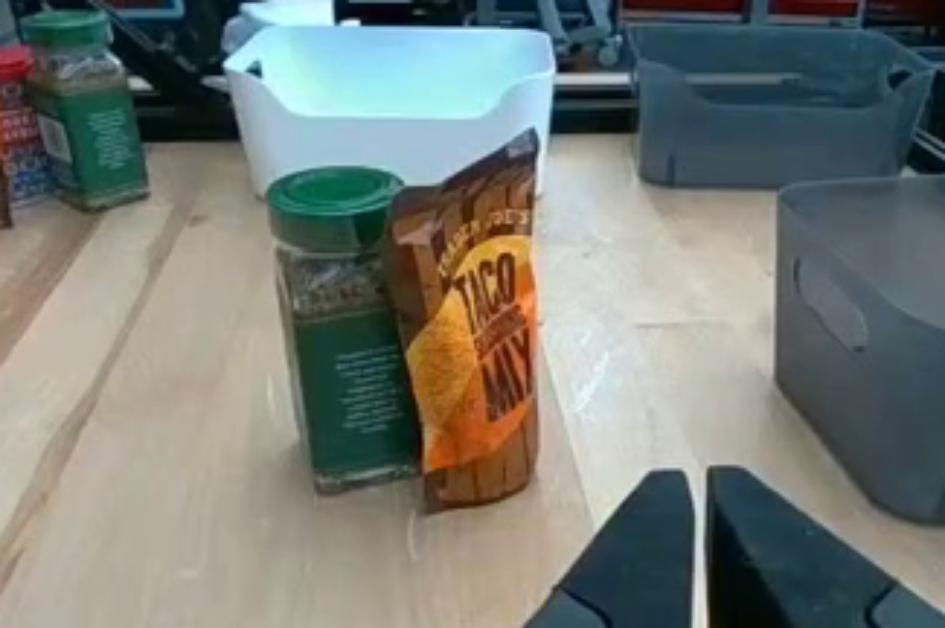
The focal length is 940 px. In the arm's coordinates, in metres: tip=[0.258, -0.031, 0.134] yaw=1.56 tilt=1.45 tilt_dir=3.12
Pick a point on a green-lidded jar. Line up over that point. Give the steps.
Green-lidded jar: at (356, 414)
Going straight down, the gripper lands: below the picture
Gap right in the picture ≈ -0.092 m
Gap up in the picture ≈ 0.189 m
Picture right, in the arm's axes = (cos(yaw), sin(yaw)) = (cos(1.56), sin(1.56)) = (0.011, 1.000)
Picture up, in the arm's axes = (-sin(yaw), cos(yaw)) = (-1.000, 0.011)
Move = gap right × picture right + gap up × picture up = -0.092 × (0.011, 1.000) + 0.189 × (-1.000, 0.011) = (-0.190, -0.090) m
Goal = tip + move = (0.258, -0.031) + (-0.190, -0.090) = (0.068, -0.121) m
Length of the move = √((-0.190)² + (-0.090)²) = 0.210 m
Lined up before moving (within 0.02 m)? 0.210 ≥ 0.02, so no
